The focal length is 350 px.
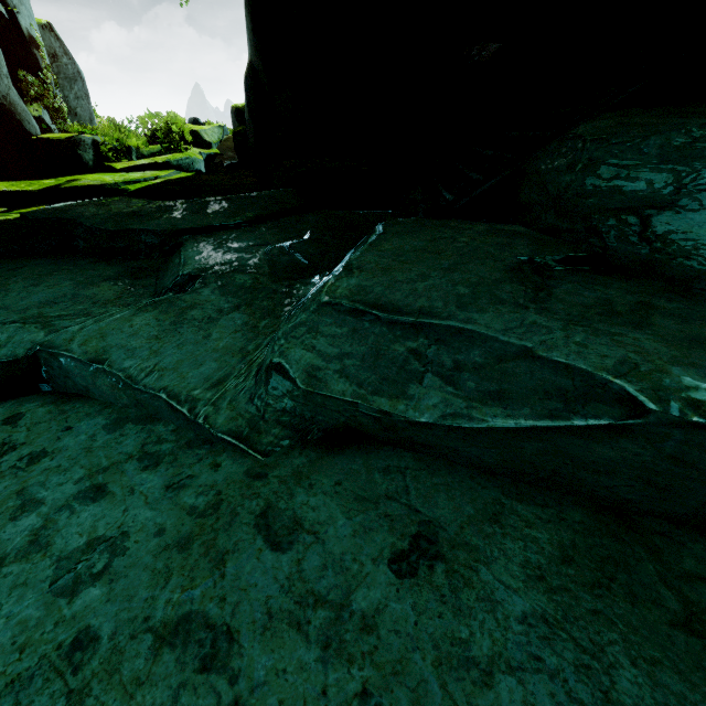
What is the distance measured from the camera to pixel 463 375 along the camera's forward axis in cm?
163

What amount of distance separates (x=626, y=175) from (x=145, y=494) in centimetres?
325

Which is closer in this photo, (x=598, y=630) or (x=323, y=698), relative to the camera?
(x=323, y=698)

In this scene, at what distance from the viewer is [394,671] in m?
1.04

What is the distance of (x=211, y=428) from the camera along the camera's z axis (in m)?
1.89

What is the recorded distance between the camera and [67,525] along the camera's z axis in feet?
5.04

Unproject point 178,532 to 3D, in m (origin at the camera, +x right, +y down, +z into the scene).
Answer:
(-0.72, 0.74, 1.46)

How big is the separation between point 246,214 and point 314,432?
445 centimetres

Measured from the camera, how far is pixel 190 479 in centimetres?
169

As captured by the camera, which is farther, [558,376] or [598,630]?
[558,376]

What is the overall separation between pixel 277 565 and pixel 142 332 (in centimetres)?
213

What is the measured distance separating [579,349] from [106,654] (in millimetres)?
2036

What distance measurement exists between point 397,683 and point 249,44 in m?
13.5

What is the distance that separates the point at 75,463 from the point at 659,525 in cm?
273

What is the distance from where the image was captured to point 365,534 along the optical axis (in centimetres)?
140

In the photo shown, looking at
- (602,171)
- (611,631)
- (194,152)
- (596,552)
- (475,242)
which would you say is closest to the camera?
(611,631)

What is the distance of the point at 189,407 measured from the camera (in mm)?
2029

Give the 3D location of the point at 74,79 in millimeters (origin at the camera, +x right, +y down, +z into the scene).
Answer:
(-8069, -7910, 10227)

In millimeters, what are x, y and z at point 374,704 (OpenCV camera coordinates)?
(60, 974, 979)

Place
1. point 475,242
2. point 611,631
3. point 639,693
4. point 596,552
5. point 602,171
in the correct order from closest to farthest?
1. point 639,693
2. point 611,631
3. point 596,552
4. point 602,171
5. point 475,242

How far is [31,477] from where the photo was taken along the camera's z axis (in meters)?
1.82

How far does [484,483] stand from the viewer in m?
1.58

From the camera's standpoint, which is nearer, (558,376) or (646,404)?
(646,404)
